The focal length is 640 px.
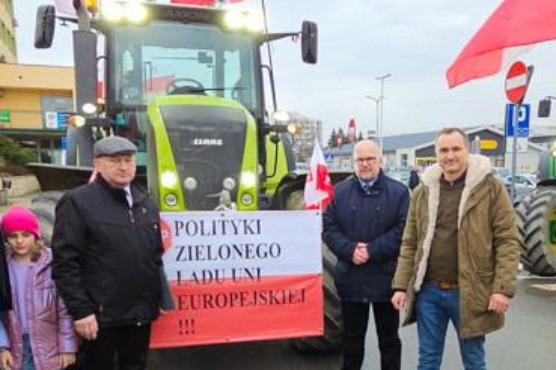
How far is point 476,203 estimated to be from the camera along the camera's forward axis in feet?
12.7

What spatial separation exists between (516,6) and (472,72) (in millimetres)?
402

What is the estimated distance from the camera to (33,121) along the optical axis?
139ft

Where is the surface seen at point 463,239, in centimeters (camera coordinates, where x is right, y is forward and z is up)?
(114, 382, -34)

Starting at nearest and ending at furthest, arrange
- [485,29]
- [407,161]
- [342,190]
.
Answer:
[485,29] < [342,190] < [407,161]

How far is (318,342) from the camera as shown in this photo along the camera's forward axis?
5.37 meters

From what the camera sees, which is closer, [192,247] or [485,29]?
[485,29]

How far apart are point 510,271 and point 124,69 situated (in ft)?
14.1

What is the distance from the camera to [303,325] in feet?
16.3

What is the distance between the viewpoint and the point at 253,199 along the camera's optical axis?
225 inches

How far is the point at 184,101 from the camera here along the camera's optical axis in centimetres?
589

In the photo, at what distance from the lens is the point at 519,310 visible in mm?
7509

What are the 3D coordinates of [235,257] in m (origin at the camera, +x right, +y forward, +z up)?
(-0.30, 4.84, -0.56)

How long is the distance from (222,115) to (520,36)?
9.71 ft

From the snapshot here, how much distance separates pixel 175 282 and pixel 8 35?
53022 millimetres

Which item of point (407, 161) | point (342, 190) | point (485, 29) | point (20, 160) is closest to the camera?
point (485, 29)

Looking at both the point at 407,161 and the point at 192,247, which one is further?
the point at 407,161

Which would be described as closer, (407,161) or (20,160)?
(20,160)

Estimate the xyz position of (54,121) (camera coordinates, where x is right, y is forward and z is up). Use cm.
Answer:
(-1244, 3899, 337)

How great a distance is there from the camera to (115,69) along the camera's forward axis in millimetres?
6494

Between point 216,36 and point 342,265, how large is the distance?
3.04 metres

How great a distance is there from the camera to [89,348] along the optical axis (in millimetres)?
3796

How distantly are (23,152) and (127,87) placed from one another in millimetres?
29304
